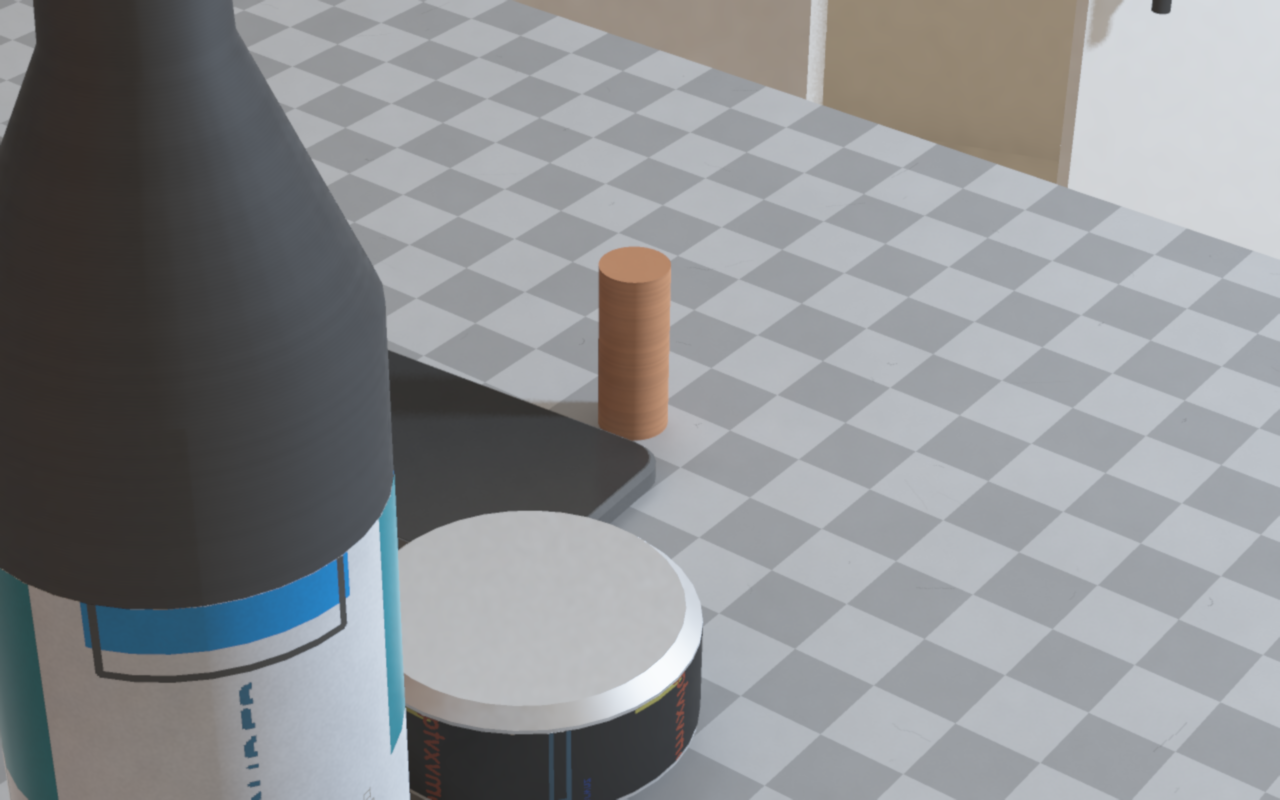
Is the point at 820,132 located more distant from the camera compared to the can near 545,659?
yep
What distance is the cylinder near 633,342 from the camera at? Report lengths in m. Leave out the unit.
0.738
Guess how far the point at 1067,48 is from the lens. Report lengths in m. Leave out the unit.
2.153
